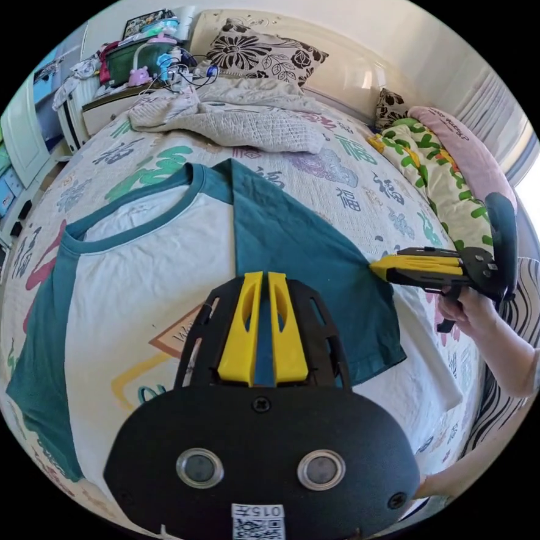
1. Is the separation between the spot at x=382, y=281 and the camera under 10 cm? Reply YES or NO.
NO
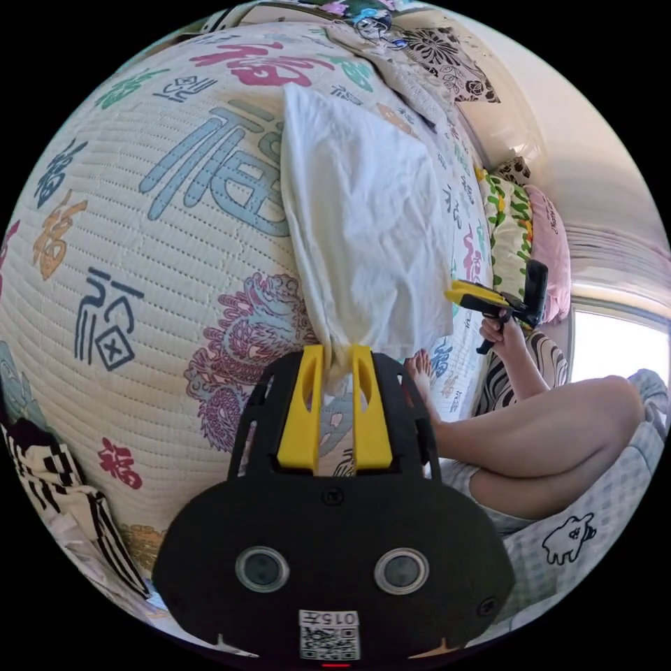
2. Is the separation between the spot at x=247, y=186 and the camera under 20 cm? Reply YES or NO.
YES
